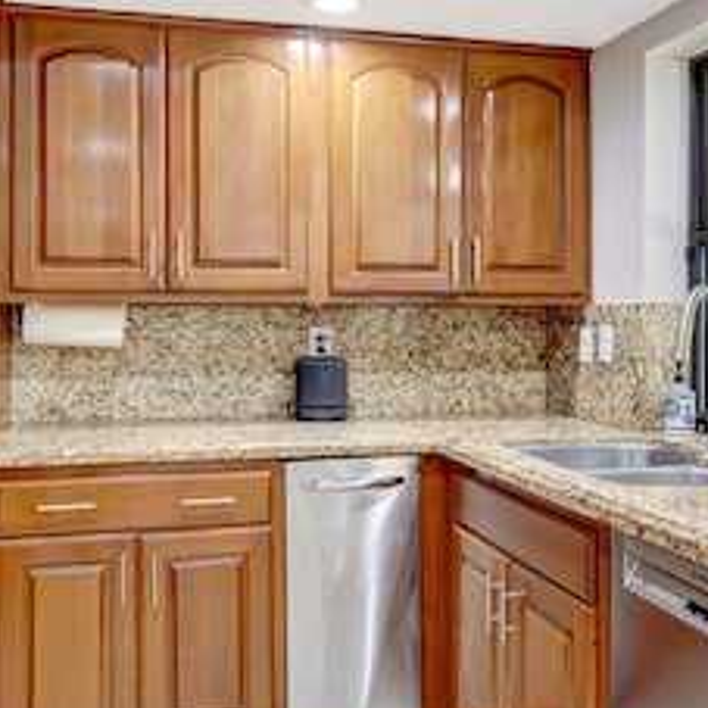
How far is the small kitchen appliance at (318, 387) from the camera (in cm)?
302.7
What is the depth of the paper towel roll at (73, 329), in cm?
284.8
